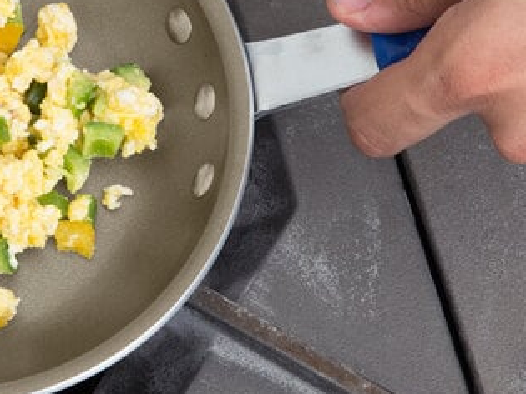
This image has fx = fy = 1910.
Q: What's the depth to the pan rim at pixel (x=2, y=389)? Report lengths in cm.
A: 58.4 cm.
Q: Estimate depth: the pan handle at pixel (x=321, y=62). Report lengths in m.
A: 0.608 m.
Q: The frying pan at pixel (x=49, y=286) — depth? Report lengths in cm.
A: 63.5 cm.
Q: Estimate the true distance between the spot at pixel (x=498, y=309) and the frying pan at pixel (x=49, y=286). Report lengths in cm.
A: 14.8 cm.
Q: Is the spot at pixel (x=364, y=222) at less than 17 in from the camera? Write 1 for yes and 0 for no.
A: 0
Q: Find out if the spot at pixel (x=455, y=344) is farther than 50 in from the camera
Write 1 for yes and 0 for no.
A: 0
